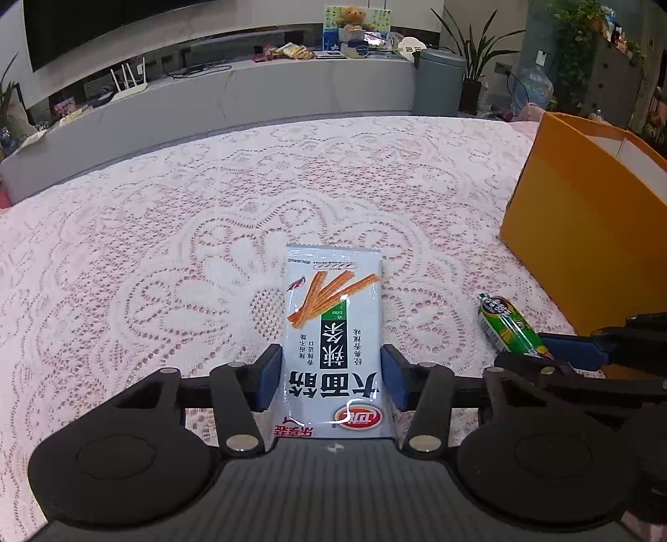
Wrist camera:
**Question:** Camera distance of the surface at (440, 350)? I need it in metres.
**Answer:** 0.173 metres.

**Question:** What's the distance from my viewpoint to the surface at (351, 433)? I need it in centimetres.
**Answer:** 12.9 centimetres, roughly.

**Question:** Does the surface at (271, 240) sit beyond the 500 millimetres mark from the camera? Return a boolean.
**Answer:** False

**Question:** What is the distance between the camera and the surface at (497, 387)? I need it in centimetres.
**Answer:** The depth is 8.1 centimetres.

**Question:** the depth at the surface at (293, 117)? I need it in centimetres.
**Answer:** Estimated at 141.5 centimetres.

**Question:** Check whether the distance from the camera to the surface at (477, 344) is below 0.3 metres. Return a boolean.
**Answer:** True

